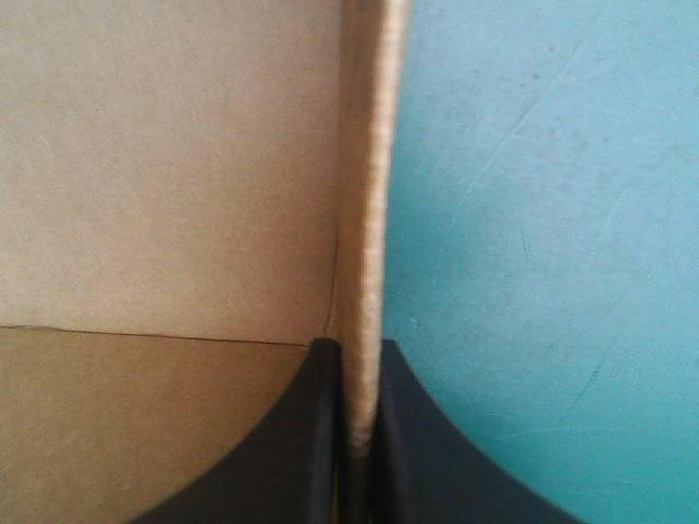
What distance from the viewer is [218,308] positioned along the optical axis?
18.8 centimetres

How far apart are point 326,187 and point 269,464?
0.116 metres

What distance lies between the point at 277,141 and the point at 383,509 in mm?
122

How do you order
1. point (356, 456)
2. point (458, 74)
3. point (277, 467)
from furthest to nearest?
1. point (458, 74)
2. point (356, 456)
3. point (277, 467)

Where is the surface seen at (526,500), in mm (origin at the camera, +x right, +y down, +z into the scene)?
(21, 31, 65)

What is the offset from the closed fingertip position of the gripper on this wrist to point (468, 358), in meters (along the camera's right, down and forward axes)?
(0.041, 0.011, 0.069)

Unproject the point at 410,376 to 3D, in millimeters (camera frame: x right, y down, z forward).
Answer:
(12, 26, 101)

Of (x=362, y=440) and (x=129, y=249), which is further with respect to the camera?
(x=129, y=249)

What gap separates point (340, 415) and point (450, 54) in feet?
0.392

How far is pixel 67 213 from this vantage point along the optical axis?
18.3cm

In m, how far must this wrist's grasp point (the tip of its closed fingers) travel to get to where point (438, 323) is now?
0.074

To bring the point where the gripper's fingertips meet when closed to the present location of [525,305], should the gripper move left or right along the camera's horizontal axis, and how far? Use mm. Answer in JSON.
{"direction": "right", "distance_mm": 60}

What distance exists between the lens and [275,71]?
0.169 meters

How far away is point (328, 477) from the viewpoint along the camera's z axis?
73 mm

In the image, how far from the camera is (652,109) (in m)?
0.172

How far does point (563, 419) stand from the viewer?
0.195 metres

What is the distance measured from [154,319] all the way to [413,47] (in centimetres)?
12.6

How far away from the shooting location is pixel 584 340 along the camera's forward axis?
7.44 inches

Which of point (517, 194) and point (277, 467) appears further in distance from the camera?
point (517, 194)

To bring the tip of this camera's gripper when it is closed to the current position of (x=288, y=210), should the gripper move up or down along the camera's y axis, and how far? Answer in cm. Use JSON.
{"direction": "up", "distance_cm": 4.1}

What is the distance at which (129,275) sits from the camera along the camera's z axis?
7.36 inches

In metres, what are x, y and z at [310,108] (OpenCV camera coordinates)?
(-0.012, -0.041, 0.171)

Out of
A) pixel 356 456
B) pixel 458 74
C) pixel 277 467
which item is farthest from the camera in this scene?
pixel 458 74

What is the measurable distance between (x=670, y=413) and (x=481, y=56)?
0.142 m

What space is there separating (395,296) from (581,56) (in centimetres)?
9.7

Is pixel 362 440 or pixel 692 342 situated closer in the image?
pixel 362 440

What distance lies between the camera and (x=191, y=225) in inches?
7.14
